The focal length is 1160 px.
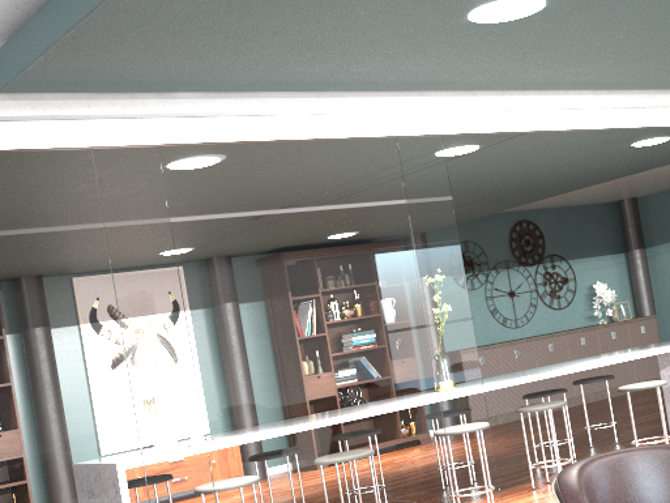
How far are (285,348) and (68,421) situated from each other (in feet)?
2.76

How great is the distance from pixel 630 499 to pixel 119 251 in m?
2.17

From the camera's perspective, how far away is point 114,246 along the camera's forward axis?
13.1 feet

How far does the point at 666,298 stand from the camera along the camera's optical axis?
13.3 metres

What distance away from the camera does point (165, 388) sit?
13.2 ft

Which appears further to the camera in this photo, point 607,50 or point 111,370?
point 607,50

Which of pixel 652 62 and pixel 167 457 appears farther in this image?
pixel 652 62

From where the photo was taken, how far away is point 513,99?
495cm

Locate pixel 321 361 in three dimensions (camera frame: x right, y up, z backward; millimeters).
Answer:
(-48, -413, -4359)

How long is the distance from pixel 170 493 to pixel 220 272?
79 cm

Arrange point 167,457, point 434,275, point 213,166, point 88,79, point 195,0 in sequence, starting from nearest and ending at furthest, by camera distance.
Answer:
point 195,0 < point 88,79 < point 167,457 < point 213,166 < point 434,275

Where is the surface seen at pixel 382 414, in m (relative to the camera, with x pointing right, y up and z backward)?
(0.18, -0.63, -4.46)

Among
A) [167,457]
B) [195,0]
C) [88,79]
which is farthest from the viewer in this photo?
[167,457]

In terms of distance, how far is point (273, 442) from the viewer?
4.20m

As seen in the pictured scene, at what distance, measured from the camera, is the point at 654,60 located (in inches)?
187

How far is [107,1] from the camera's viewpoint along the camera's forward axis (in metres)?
3.02

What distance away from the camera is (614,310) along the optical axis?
43.2 feet

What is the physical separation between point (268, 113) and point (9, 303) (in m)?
1.17

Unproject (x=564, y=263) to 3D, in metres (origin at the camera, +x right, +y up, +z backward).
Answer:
(2.62, -0.13, -13.07)

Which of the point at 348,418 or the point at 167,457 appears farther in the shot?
the point at 348,418

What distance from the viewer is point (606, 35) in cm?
417

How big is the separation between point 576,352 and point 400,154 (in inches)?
322

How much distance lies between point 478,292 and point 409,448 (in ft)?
26.0
